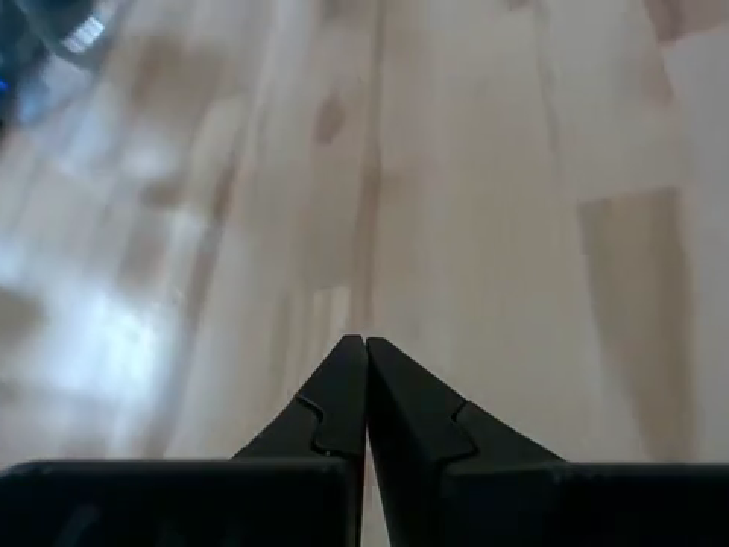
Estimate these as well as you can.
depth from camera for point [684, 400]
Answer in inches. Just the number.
6.2
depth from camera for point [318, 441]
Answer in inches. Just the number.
2.4
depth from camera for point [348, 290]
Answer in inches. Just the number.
9.1
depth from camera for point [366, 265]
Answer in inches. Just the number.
9.2
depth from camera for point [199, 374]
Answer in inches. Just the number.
9.6
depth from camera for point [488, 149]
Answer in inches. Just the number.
9.3
